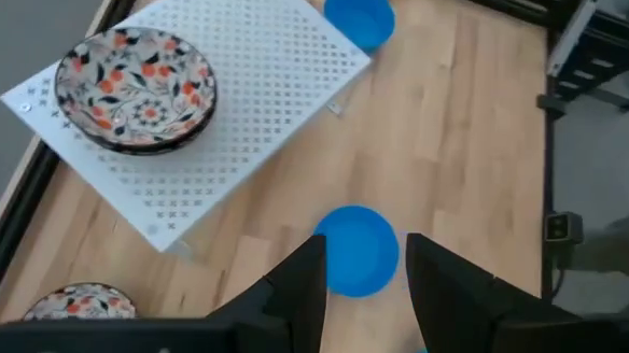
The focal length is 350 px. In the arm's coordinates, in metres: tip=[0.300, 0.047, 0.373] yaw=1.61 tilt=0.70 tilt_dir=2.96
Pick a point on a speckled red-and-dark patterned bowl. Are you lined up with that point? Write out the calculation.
Speckled red-and-dark patterned bowl: at (79, 302)
Where the gripper would land, going straight down: (293, 297)
Offset right in the picture ≈ -0.246 m
Offset up in the picture ≈ -0.010 m
Picture right, in the arm's axes = (cos(yaw), sin(yaw)) = (cos(1.61), sin(1.61)) = (-0.039, 0.999)
Picture up, in the arm's axes = (-sin(yaw), cos(yaw)) = (-0.999, -0.039)
Move = offset right · picture right + offset up · picture up = -0.246 · (-0.039, 0.999) + (-0.010) · (-0.999, -0.039) = (0.020, -0.245) m
Target = tip + move = (0.300, 0.047) + (0.020, -0.245) = (0.320, -0.198) m
Length of the move = √(0.020² + (-0.245)²) = 0.246 m
Lined up (within 0.02 m)? 0.246 ≥ 0.02, so no
